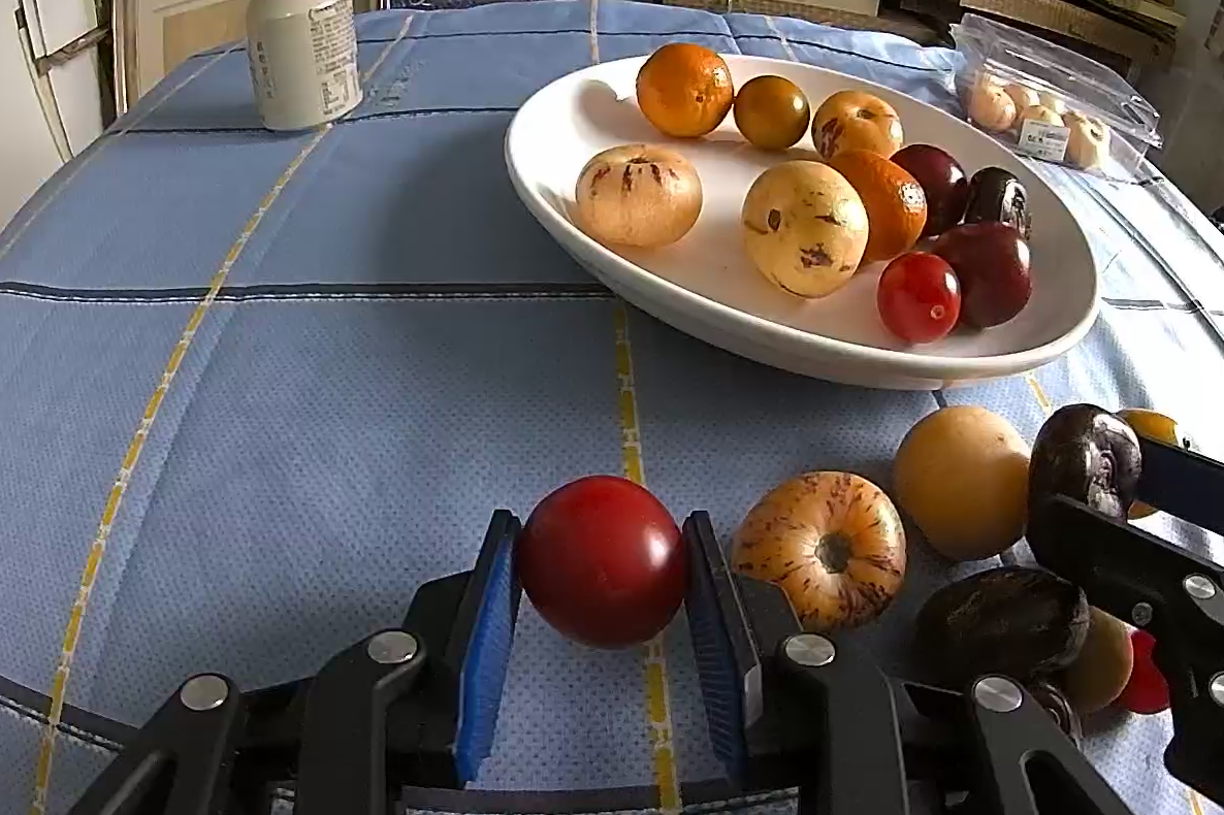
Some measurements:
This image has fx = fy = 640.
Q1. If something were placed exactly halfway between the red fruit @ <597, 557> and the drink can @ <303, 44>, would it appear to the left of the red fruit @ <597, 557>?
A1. Yes

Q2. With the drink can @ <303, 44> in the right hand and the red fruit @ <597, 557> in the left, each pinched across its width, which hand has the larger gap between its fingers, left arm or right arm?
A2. Right arm

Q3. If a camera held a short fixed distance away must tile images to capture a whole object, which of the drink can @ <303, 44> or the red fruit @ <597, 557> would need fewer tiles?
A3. The red fruit

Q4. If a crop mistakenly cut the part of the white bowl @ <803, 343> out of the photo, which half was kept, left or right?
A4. Left

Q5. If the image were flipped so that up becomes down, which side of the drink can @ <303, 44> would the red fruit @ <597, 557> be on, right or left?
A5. Right

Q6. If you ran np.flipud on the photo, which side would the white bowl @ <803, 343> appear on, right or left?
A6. Right

